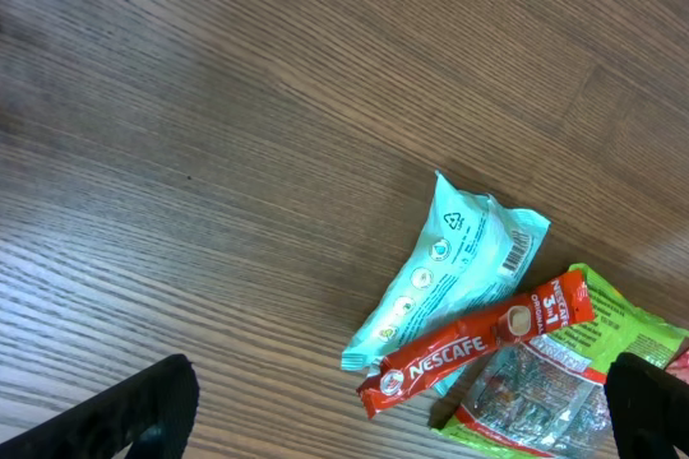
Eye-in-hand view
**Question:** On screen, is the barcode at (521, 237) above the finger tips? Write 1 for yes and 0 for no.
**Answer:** 1

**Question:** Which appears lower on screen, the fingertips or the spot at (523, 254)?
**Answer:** the fingertips

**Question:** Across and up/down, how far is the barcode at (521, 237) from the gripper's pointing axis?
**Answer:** 0.069m right and 0.038m down

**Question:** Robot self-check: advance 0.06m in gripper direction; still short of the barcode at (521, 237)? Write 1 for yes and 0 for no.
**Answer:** 1

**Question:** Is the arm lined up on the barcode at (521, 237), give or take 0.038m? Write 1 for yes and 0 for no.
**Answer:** 0

